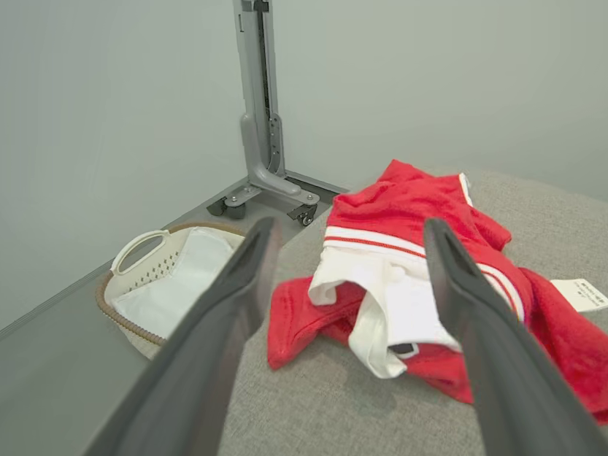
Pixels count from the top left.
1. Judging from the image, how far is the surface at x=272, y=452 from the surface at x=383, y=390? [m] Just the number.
0.069
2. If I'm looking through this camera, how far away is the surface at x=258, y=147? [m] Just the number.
0.914
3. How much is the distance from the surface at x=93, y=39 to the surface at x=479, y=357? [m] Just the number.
0.689
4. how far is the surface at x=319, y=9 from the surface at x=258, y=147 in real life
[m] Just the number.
0.351
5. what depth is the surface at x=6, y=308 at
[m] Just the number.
0.607
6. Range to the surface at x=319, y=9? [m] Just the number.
0.718
